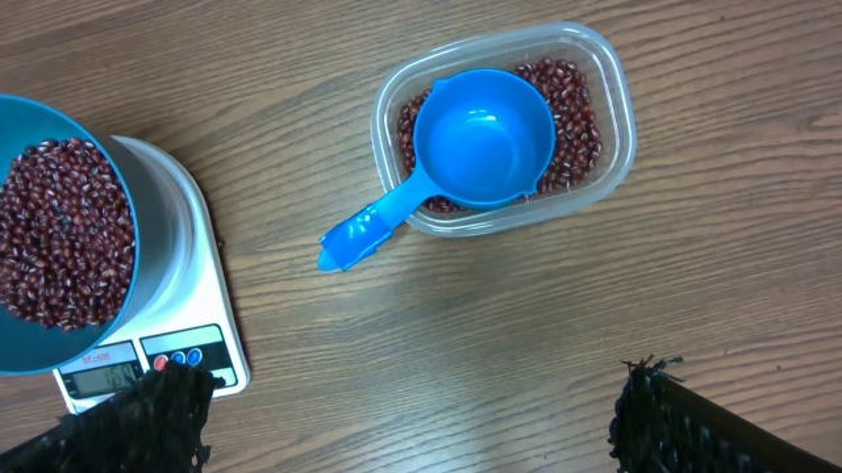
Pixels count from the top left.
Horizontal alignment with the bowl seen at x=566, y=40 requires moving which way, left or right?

Right

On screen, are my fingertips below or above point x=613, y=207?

Below

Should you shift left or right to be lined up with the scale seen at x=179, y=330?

Left

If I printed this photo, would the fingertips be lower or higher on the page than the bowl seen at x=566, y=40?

Lower

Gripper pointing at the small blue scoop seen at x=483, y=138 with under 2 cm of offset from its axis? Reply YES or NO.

NO

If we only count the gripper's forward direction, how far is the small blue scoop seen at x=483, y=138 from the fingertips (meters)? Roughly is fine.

0.24 m

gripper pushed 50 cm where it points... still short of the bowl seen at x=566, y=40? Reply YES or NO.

NO

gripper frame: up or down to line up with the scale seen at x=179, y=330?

Down

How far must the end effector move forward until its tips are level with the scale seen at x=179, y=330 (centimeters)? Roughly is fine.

20 cm

